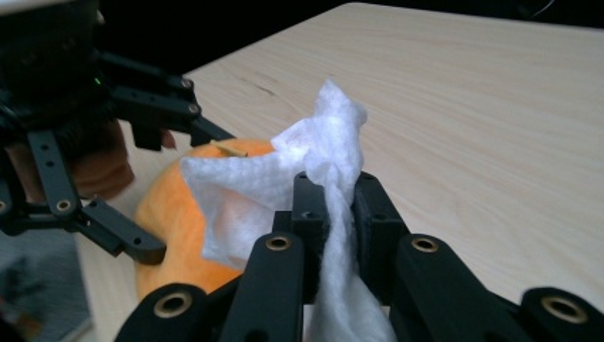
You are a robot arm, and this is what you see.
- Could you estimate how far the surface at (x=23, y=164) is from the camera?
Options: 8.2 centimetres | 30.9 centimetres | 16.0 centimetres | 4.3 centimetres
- 16.0 centimetres
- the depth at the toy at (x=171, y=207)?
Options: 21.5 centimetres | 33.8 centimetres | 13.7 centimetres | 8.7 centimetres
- 13.7 centimetres
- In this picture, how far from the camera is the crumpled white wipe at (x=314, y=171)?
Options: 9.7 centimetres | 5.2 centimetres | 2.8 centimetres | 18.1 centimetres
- 9.7 centimetres
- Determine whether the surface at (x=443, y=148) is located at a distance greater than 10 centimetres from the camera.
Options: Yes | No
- Yes
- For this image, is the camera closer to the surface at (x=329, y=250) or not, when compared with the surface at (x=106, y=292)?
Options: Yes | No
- Yes
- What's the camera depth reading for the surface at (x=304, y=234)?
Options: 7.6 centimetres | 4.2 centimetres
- 7.6 centimetres
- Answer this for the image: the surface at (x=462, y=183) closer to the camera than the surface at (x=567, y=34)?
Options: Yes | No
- Yes
